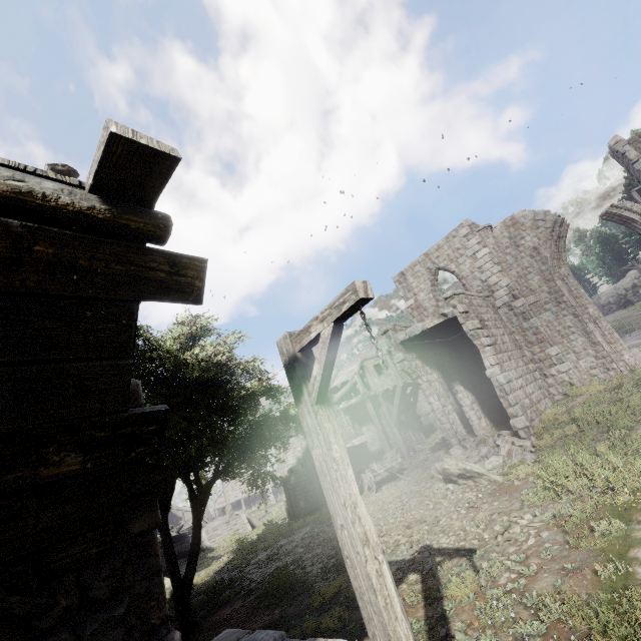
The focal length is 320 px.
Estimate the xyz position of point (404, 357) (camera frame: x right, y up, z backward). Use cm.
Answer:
(398, -174, -1526)

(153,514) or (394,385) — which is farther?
(394,385)

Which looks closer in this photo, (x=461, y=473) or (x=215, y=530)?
(x=461, y=473)

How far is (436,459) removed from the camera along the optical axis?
1705 centimetres

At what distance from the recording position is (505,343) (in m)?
15.5

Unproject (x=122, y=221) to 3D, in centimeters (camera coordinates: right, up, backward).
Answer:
(-156, 78, -253)

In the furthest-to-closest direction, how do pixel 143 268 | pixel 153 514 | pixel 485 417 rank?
pixel 485 417 → pixel 153 514 → pixel 143 268

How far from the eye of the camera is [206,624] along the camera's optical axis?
402 inches

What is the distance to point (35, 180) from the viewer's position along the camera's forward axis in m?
2.17

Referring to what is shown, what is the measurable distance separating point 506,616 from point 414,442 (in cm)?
2243

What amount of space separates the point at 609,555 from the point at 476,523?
3196 millimetres

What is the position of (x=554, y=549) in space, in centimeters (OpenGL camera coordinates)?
(427, -418, -585)

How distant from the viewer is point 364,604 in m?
3.00

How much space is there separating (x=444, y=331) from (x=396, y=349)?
3.29 m

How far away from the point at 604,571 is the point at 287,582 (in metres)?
8.40

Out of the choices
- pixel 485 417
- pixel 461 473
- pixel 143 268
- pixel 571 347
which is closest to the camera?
pixel 143 268

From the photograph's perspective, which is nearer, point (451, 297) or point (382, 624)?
point (382, 624)

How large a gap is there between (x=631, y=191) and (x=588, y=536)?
2263 inches

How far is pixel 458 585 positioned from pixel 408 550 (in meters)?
2.67

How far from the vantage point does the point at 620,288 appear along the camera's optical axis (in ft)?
160

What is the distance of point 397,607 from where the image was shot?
2.96m

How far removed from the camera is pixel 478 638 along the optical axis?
476 centimetres

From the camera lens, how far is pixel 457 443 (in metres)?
14.4
